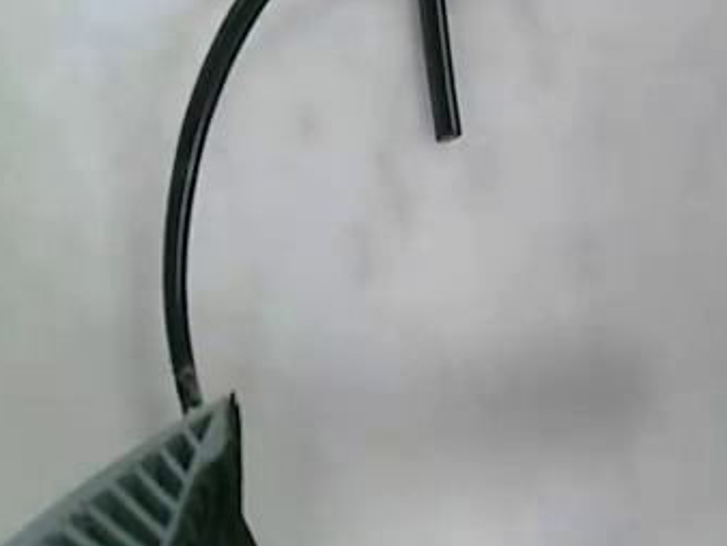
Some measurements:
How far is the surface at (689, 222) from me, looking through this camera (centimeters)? The depth is 14.4 centimetres.
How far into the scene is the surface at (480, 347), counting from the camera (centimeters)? 14.7 centimetres, roughly.
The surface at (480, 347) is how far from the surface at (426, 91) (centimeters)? Roughly 4.0 centimetres.
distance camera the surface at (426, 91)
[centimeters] Its depth is about 14.9 centimetres.
